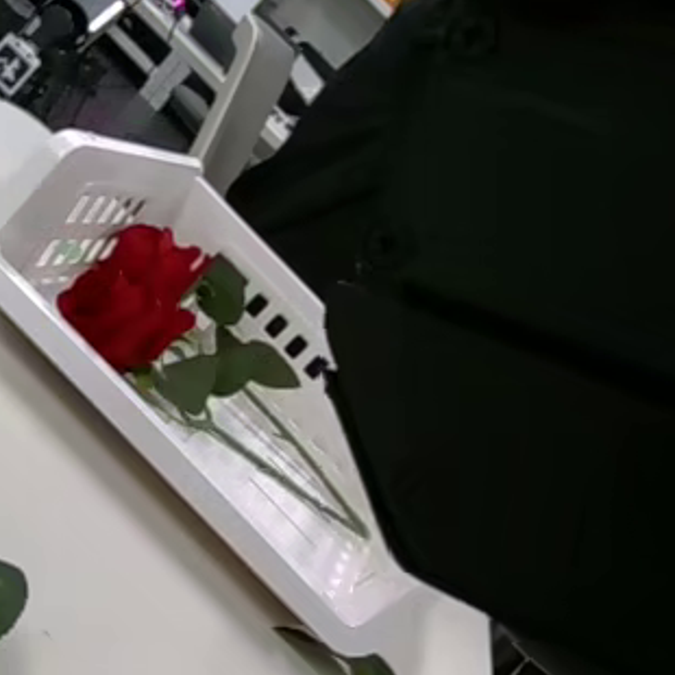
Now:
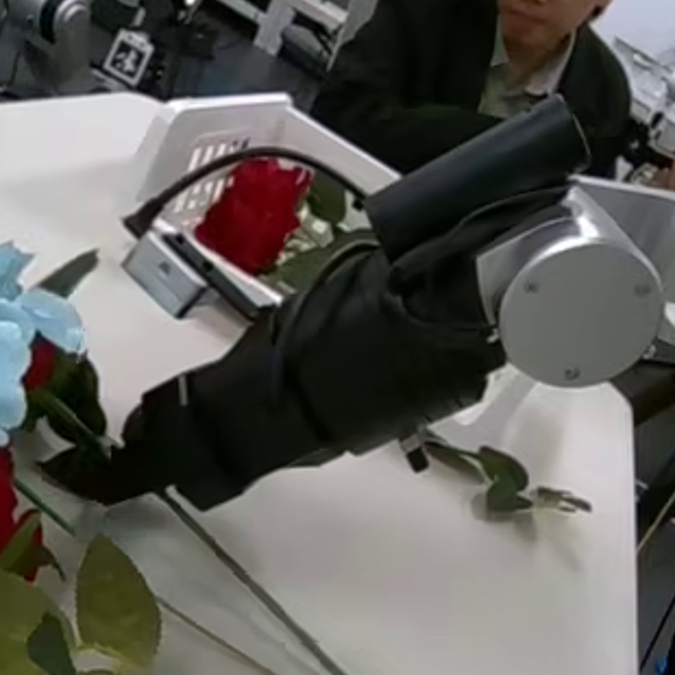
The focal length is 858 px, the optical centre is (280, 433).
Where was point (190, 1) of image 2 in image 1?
[92, 28]
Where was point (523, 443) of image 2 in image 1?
[391, 635]
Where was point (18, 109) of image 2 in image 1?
out of view
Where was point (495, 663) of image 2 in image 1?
out of view
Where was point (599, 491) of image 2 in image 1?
out of view
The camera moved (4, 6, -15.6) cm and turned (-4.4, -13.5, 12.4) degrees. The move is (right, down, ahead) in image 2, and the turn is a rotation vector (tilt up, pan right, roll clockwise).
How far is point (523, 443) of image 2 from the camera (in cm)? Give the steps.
Match in image 1: (391, 635)
Lens distortion: small
Corrected for the turn = (391, 635) rotated by (4.4, 13.5, -12.4) degrees = (639, 525)
Parallax in x = 639 - 523 = 116 px
Pixels from centre = 639 - 280 = 359 px
Depth = (focal length * move right - pixels from centre * move ahead) / parallax = (858 * 4 - 359 * (-15.6)) / 116 = (3432 - (-5600.4)) / 116 = 9032.4 / 116 = 77.9 cm
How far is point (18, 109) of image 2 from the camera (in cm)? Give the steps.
Match in image 1: out of view, so can't triangulate
Estimated depth ~ 85.6 cm
